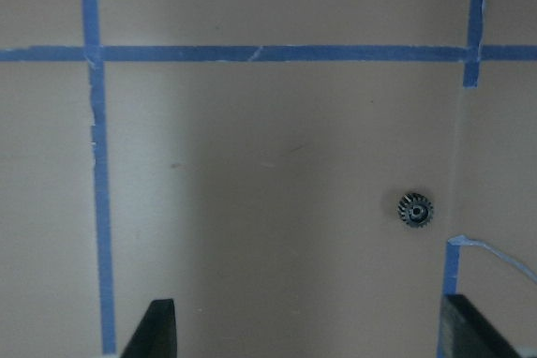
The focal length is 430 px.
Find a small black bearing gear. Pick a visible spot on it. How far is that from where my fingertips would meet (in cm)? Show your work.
Where the fingertips would meet: pixel (304, 306), depth ≈ 16.0 cm
Small black bearing gear: pixel (414, 209), depth ≈ 29.5 cm
Ahead = object depth − fingertip depth = 29.5 − 16.0 = 13.5 cm
Right of the fingertips ≈ 8.5 cm
Down from the fingertips ≈ -1.7 cm
Distance = √(ahead² + right² + down²) = √(13.5² + 8.5² + (-1.7)²) = 16.0 cm
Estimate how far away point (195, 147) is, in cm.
28.9
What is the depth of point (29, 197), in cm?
29.4
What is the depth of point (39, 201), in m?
0.295
